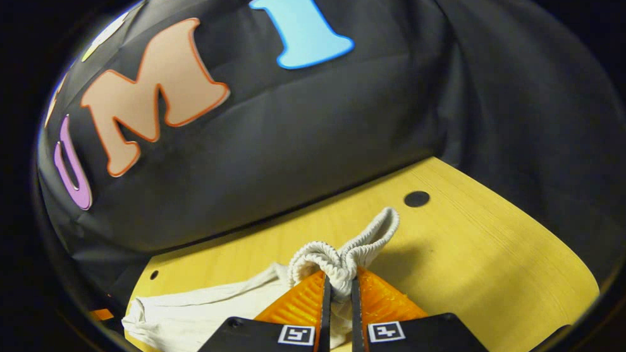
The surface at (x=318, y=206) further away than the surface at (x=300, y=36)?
Yes
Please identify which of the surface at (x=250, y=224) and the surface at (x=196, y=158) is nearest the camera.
The surface at (x=196, y=158)
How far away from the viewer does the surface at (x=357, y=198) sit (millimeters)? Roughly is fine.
Around 435 millimetres
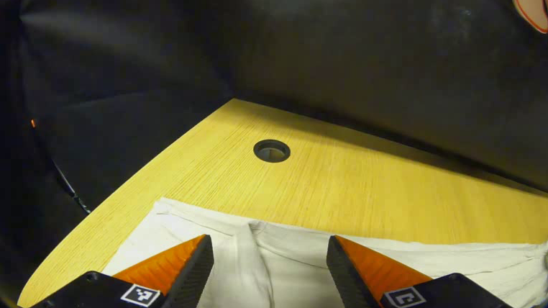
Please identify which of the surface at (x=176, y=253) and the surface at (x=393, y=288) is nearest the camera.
The surface at (x=393, y=288)
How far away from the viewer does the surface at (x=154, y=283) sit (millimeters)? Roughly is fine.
Around 72 millimetres
